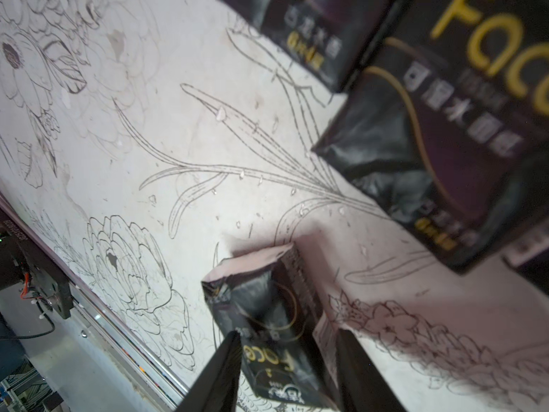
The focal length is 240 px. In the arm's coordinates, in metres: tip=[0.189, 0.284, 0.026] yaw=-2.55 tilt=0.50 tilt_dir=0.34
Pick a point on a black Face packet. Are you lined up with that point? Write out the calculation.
Black Face packet: at (324, 31)
Going straight down, the gripper lands at: (290, 345)
Gap right in the picture ≈ 0.011 m
Gap up in the picture ≈ 0.096 m
Picture right, in the arm's axes = (cos(yaw), sin(yaw)) = (cos(-2.55), sin(-2.55)) = (-0.830, -0.558)
Picture up, in the arm's axes = (-sin(yaw), cos(yaw)) = (0.558, -0.830)
Move = gap right · picture right + gap up · picture up = 0.011 · (-0.830, -0.558) + 0.096 · (0.558, -0.830) = (0.044, -0.086) m
Target = tip + move = (0.189, 0.284) + (0.044, -0.086) = (0.233, 0.198) m
Distance to move = √(0.044² + (-0.086)²) = 0.097 m
Lined up (within 0.02 m)? 0.097 ≥ 0.02, so no
